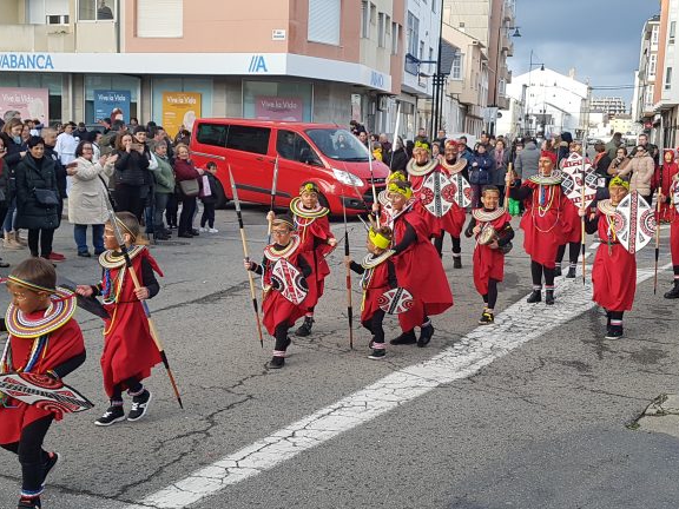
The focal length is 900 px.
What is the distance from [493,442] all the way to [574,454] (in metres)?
0.52

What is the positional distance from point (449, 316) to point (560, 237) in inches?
70.7

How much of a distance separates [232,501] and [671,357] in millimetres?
5115

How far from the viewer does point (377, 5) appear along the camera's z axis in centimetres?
3450

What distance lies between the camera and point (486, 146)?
21.9 metres

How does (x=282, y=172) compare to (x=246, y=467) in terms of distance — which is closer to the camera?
(x=246, y=467)

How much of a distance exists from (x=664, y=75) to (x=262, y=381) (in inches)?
2484

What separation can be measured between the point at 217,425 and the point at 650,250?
38.0 feet

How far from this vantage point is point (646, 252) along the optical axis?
50.6ft

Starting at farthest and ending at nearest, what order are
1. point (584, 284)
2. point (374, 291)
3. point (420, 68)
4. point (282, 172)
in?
point (420, 68), point (282, 172), point (584, 284), point (374, 291)

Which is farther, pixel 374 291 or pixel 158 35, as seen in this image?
pixel 158 35

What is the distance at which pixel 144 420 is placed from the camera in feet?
20.4

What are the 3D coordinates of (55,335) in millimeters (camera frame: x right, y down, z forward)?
(-1530, 436, 4848)

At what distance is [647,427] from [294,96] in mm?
24516

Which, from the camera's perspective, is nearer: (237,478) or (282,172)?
(237,478)

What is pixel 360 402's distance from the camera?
22.0 feet

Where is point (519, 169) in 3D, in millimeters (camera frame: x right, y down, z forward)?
(4064, -1932, 20339)

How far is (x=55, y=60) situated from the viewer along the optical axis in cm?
3037

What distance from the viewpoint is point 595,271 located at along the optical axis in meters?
9.16

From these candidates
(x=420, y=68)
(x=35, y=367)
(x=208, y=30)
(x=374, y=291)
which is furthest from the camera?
(x=420, y=68)

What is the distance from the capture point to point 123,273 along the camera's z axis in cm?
614

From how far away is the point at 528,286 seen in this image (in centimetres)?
1193

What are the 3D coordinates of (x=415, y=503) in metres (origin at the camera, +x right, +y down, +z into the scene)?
(0.41, 1.35, 4.88)
